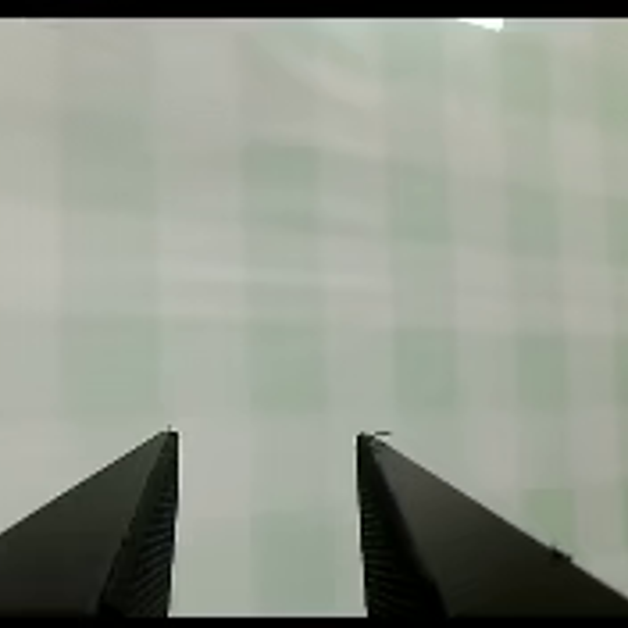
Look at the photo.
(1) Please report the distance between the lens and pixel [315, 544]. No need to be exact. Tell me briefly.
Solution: The z-distance from the camera to pixel [315, 544] is 36 cm.
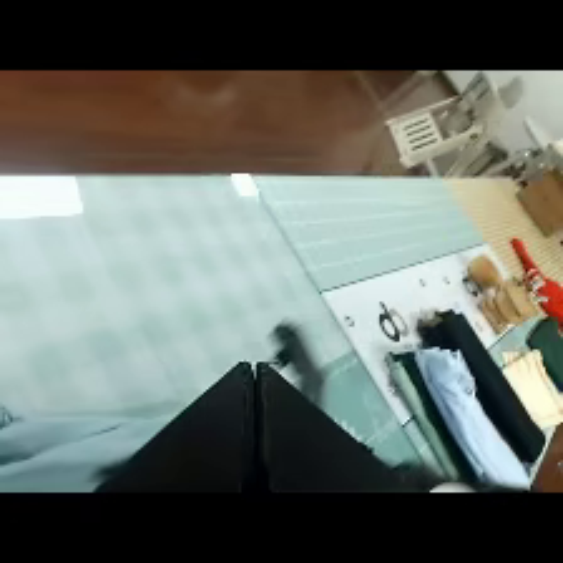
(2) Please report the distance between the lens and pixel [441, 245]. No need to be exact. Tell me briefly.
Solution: The z-distance from the camera to pixel [441, 245] is 158 cm.
